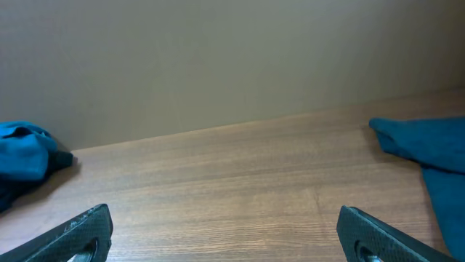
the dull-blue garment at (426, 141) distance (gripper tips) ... 37.6 cm
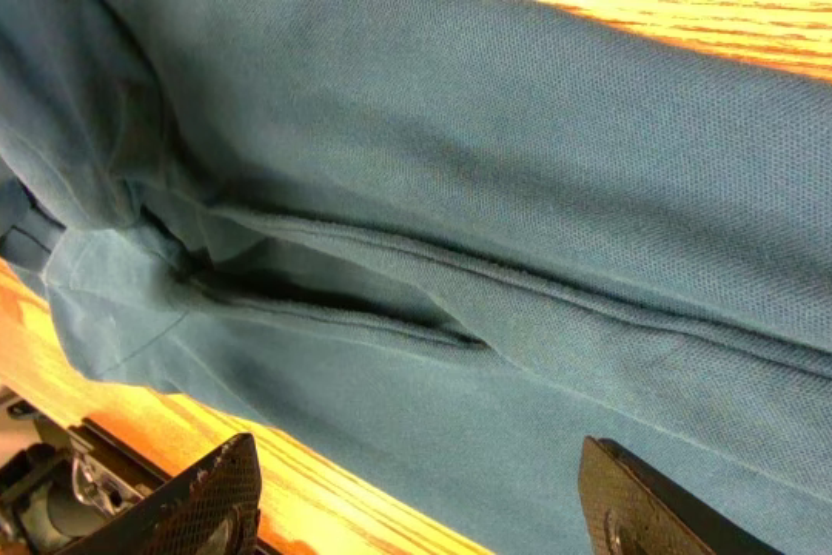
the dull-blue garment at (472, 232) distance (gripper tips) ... 9.1 cm
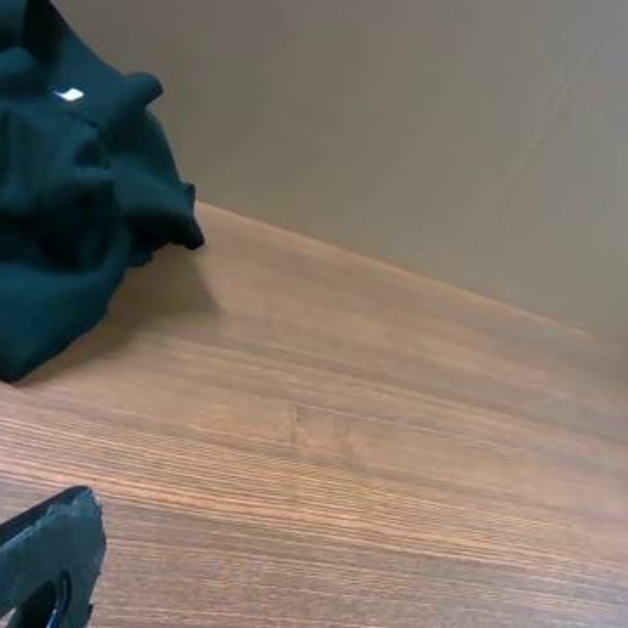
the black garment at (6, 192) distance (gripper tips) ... 30.3 cm
